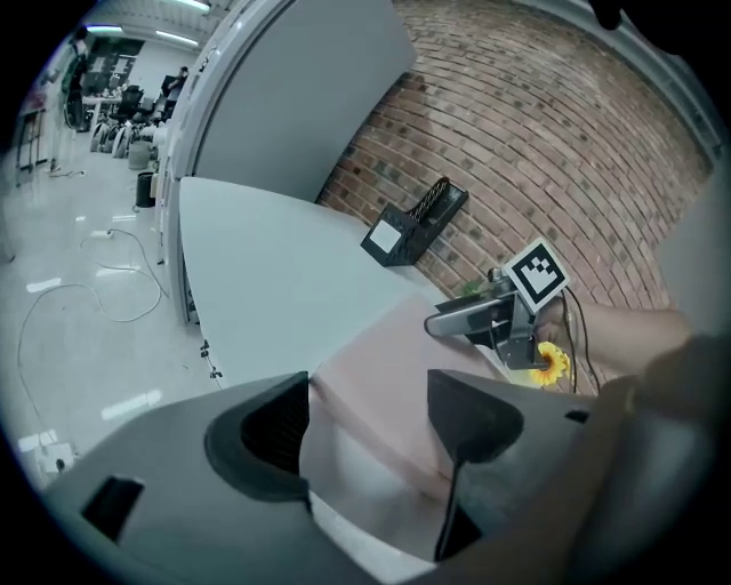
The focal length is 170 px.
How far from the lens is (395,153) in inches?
22.27

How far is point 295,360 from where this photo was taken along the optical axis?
0.126 metres

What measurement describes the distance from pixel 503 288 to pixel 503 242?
1.343 feet

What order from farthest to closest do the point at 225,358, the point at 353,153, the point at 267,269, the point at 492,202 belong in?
the point at 353,153 > the point at 492,202 > the point at 267,269 > the point at 225,358

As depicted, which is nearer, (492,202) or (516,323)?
(516,323)

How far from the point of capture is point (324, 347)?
0.502 feet

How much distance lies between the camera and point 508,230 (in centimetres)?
44.6

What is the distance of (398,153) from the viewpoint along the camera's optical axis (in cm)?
56.2

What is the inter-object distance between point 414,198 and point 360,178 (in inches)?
10.10

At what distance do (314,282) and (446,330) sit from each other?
0.183 meters

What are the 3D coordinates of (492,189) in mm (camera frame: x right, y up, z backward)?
(409, 330, -442)

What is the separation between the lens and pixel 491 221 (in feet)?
1.535

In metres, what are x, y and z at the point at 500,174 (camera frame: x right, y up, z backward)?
(0.435, 0.379, -0.415)

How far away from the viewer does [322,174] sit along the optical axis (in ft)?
2.017

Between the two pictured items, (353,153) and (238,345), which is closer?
(238,345)

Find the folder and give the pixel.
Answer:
[378,377]

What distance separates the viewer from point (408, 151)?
1.779 ft

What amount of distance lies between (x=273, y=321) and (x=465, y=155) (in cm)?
71.6
